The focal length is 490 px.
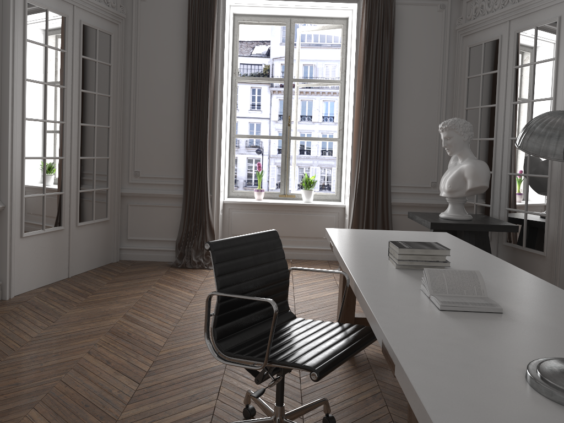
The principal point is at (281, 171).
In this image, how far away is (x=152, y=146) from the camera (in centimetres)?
556

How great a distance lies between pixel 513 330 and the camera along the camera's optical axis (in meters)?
1.58

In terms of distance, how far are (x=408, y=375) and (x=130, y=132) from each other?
4.87 m

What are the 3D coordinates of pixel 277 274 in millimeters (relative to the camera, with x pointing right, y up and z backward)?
(-19, -478, -2270)

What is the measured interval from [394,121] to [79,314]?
376 centimetres

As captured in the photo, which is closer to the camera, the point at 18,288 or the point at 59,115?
the point at 18,288

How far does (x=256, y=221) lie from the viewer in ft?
19.5

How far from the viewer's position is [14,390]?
2.56 m

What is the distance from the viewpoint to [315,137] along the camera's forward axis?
6.20m

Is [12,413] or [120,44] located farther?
[120,44]

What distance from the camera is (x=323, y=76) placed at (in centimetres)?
902

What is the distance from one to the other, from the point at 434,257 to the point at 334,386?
0.97 metres

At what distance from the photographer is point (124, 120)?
555 cm

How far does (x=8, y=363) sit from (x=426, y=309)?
2484mm

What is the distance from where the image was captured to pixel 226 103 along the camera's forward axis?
588cm

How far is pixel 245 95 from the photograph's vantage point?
9012 mm

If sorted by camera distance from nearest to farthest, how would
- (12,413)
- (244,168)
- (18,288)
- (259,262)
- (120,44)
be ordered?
(259,262) < (12,413) < (18,288) < (120,44) < (244,168)

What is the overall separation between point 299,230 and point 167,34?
9.06ft

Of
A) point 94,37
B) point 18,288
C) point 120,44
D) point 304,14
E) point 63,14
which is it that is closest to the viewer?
point 18,288

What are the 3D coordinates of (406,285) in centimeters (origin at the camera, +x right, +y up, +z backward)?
(53, -49, -208)

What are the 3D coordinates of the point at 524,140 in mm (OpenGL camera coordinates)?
(680, 89, -1367)

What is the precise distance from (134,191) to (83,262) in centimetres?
96

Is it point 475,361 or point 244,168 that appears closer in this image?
point 475,361
